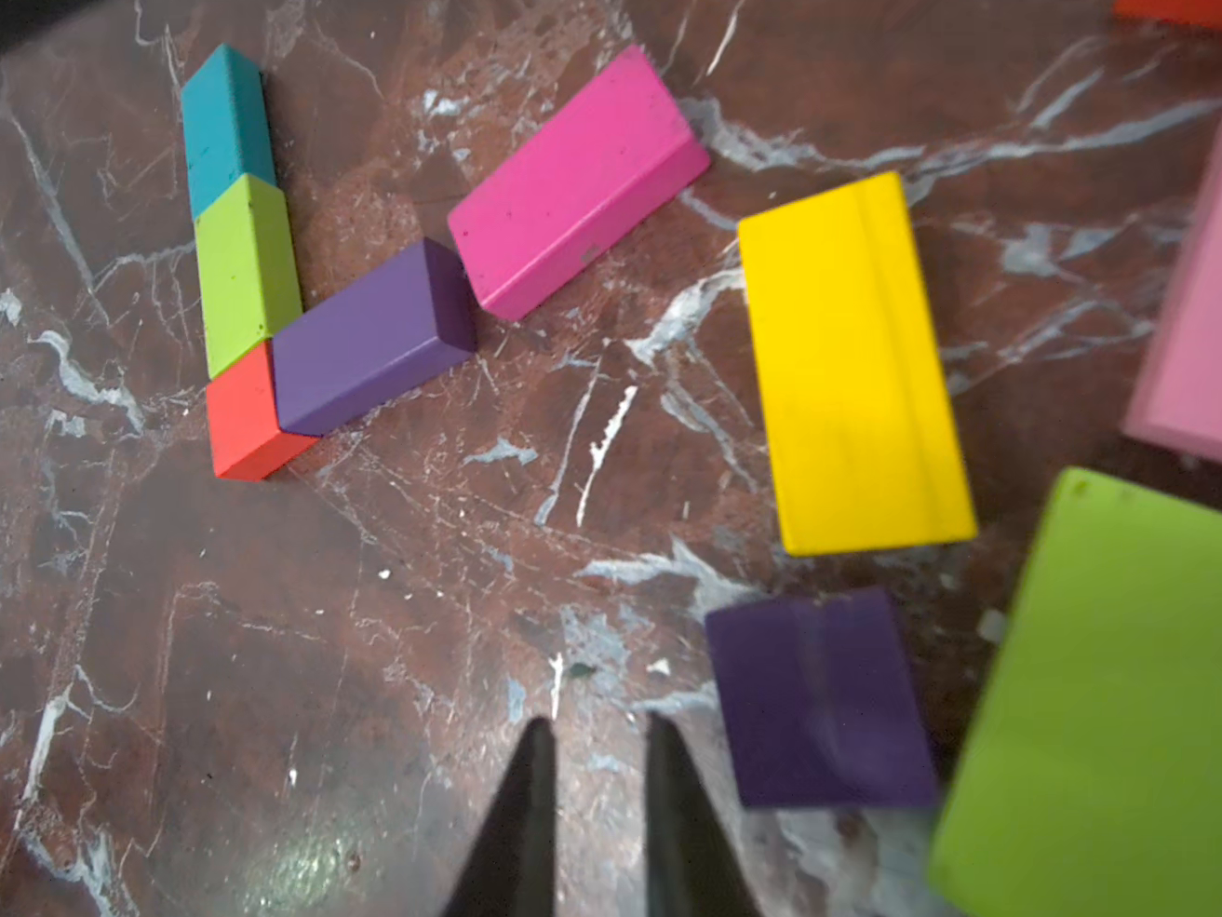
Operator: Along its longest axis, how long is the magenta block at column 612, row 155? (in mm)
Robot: I'd put the magenta block at column 612, row 155 at 60 mm.
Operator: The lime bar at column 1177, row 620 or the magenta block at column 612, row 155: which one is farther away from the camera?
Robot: The magenta block is farther.
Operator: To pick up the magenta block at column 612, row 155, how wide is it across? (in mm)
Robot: It's about 31 mm across.
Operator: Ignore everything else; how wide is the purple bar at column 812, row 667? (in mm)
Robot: 30 mm or so.
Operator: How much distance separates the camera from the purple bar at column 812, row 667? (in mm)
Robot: 101 mm from the camera.
